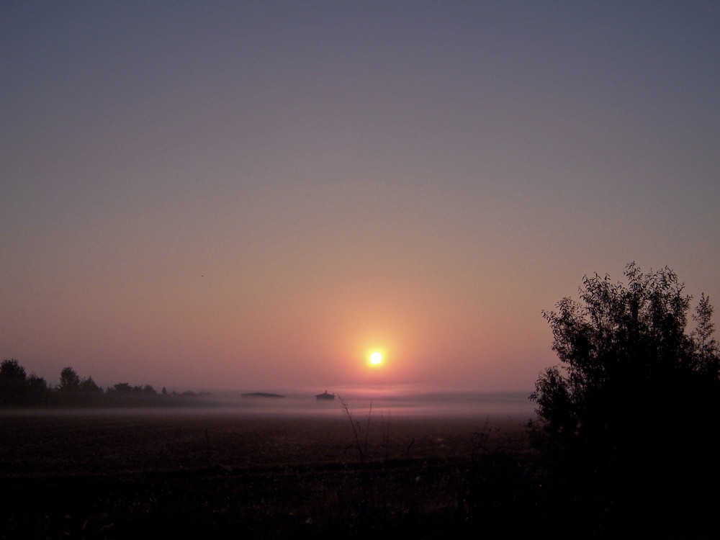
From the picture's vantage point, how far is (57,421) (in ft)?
220

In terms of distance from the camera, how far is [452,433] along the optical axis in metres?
56.0

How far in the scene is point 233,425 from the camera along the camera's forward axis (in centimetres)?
7025

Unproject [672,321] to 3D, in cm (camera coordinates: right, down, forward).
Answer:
(1129, 186, 1931)

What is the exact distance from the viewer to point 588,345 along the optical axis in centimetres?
1988

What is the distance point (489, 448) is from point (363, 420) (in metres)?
66.2

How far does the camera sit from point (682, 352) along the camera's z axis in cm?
1897

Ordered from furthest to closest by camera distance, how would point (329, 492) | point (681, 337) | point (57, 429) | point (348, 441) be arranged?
point (57, 429) > point (348, 441) > point (681, 337) > point (329, 492)

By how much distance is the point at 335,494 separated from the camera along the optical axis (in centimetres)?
1549

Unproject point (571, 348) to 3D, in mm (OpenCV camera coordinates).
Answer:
(8253, 3079, 20906)

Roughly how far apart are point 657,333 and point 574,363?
3045mm

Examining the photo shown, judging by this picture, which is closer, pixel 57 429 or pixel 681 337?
pixel 681 337

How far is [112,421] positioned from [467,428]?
4639 cm

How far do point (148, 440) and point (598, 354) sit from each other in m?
38.4

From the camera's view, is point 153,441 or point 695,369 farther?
point 153,441

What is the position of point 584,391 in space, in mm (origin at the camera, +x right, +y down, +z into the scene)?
(8190, 4430, 19547)

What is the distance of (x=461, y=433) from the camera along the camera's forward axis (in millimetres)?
57188

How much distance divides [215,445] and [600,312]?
30995 millimetres

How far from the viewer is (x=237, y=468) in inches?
1100

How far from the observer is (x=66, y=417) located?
7762 centimetres

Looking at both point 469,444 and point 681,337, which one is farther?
point 469,444

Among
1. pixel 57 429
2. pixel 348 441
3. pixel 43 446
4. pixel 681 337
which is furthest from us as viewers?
pixel 57 429

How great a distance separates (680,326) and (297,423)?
65.0 metres
